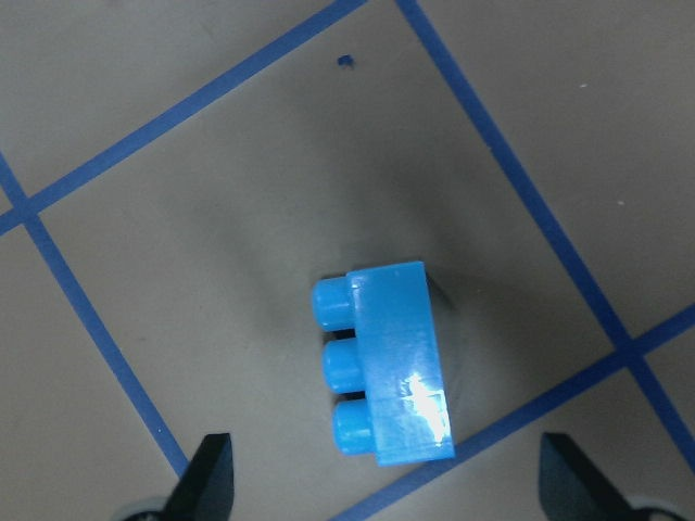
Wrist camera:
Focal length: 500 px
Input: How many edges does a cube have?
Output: A cube has 12 edges.
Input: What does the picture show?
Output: A light blue toy block with three round studs lies on its side on a grey surface marked with dark blue grid lines, with dark gripper tips at the bottom edge.
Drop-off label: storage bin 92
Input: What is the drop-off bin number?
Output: The drop-off bin number is 92.
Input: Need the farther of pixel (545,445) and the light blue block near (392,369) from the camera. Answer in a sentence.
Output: From the camera's viewpoint, the farther of pixel (545,445) and the light blue block near (392,369) is the light blue block near (392,369).
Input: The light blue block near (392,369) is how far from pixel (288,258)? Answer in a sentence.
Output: As the crow flies, pixel (288,258) to the light blue block near (392,369) is 83 millimeters.
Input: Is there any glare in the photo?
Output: Yes, a bright reflection shows on the block's shiny surface.
